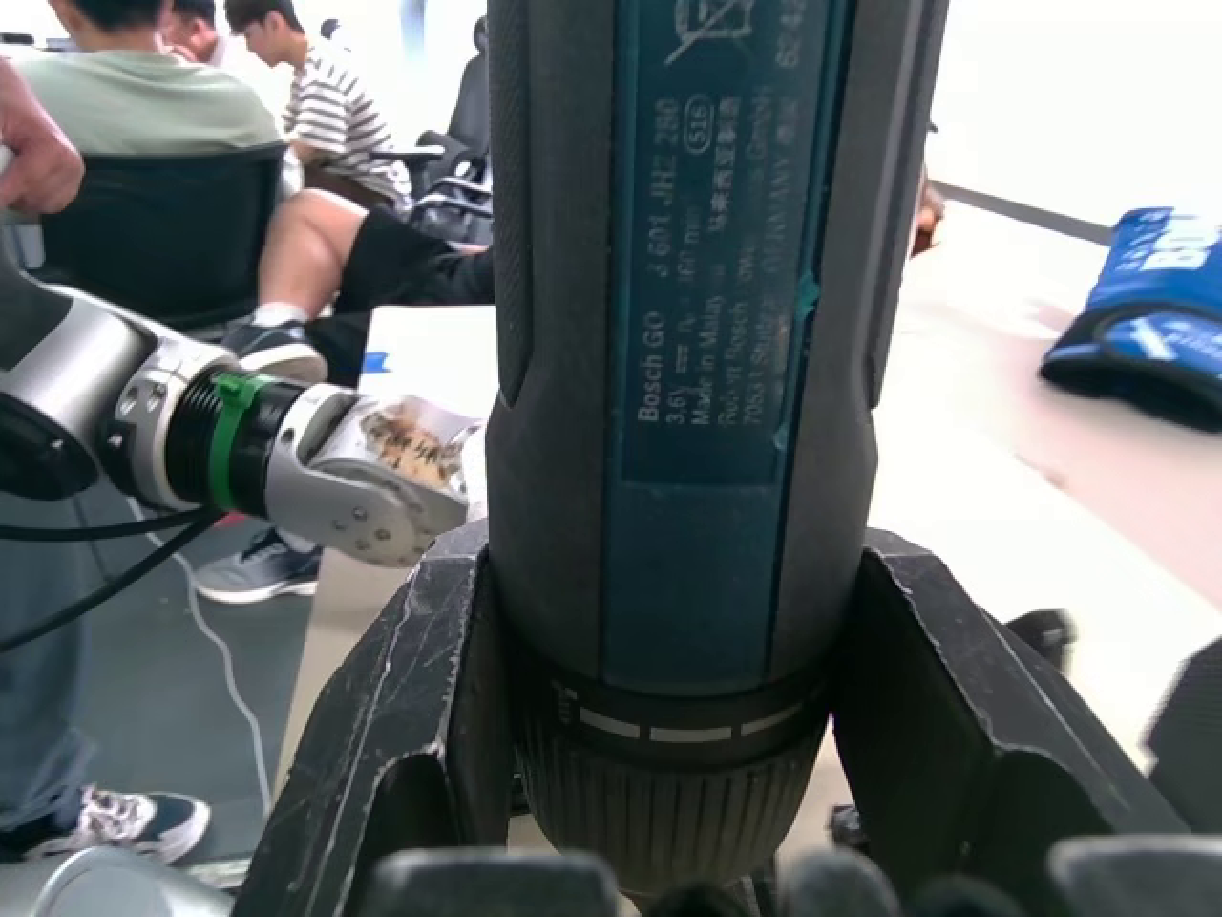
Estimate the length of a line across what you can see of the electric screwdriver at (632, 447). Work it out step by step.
Physical span ≈ 3.4 cm
Opposite edges: (489, 447), (873, 449)
Apparent span = √((873 - 489)² + (449 - 447)²) = 384 px
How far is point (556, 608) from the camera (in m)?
0.07
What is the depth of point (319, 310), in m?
1.26
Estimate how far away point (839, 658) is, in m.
0.08
